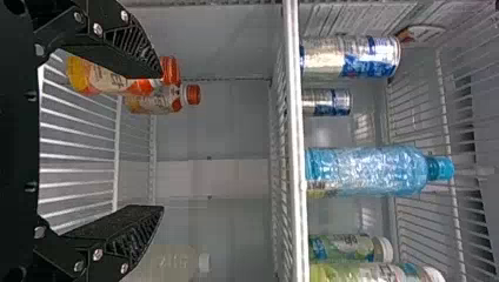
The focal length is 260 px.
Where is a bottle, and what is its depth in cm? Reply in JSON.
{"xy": [390, 169], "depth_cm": 30.2}
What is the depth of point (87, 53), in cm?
12.9
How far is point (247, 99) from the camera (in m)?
0.61
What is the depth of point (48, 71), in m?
0.30
